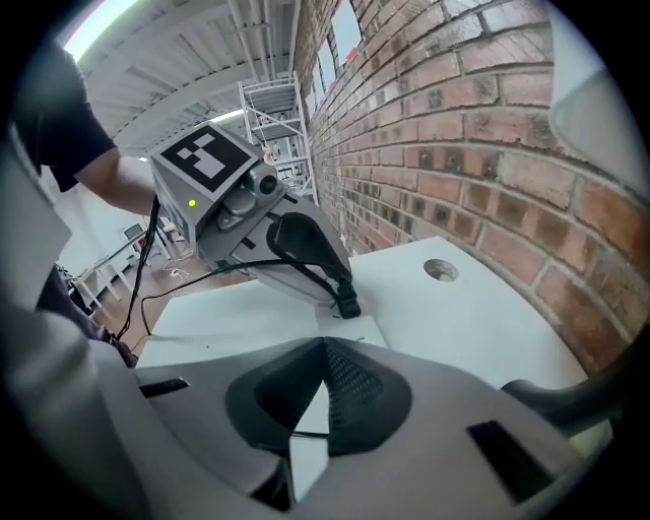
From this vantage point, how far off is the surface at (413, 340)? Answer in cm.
13.6 centimeters
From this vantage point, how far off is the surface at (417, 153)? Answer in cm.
28.4 centimeters
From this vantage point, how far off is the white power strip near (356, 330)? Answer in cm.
12.9 centimeters
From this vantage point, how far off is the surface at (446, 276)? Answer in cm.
22.0 centimeters
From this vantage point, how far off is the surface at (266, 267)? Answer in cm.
11.6 centimeters
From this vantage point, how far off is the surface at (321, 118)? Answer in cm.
85.9 centimeters
